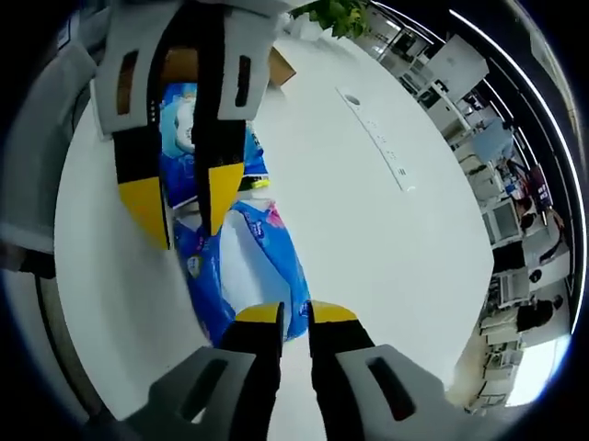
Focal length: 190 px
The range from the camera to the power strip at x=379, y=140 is 360 mm.
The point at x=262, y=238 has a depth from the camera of 147 mm.
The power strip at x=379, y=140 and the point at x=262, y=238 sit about 345 mm from each other.
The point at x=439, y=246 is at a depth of 317 mm.
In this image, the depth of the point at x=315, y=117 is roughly 310 mm.
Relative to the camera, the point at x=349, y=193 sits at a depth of 269 mm.
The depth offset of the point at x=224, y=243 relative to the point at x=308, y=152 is -137 mm.
